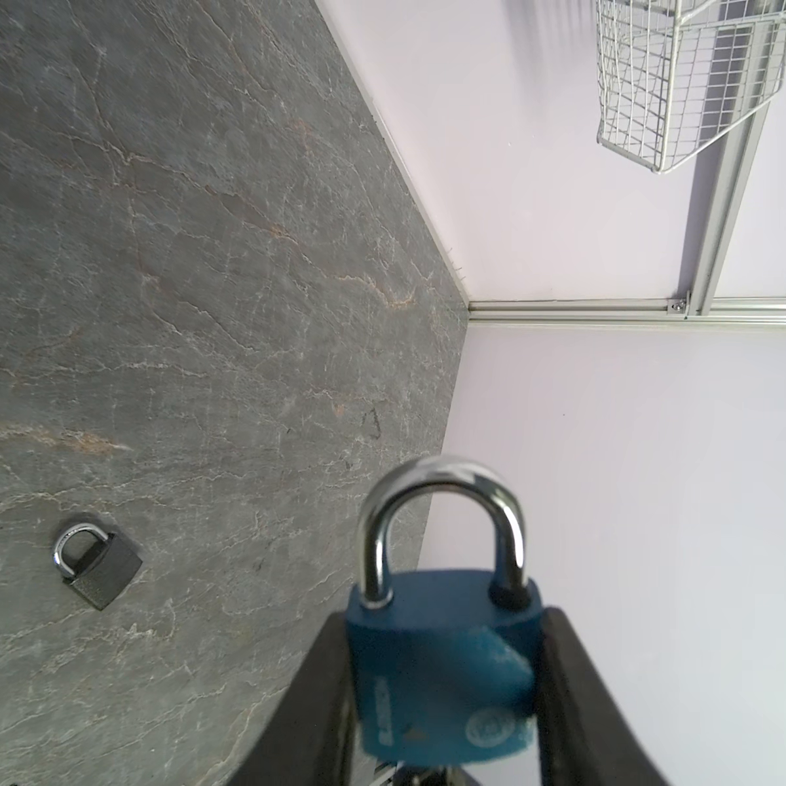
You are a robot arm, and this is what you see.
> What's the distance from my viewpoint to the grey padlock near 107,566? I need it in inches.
Approximately 10.4 in.
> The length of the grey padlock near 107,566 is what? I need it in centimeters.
Approximately 4.8 cm.
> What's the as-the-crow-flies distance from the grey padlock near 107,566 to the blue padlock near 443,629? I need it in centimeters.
Approximately 27.9 cm.
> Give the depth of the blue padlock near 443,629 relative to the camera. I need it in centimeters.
Approximately 7.6 cm.
